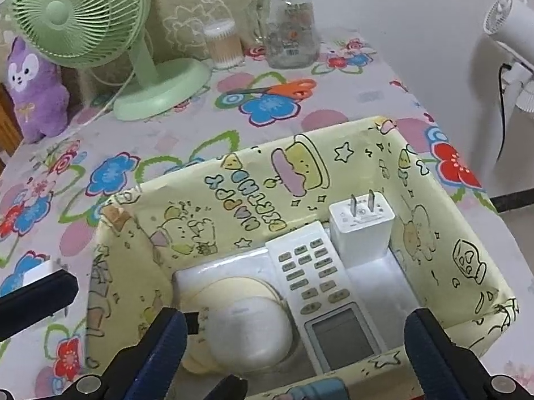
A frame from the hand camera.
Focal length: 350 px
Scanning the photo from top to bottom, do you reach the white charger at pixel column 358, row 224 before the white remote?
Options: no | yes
yes
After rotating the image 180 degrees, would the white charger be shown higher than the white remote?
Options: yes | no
no
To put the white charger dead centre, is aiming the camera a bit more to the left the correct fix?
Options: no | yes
no
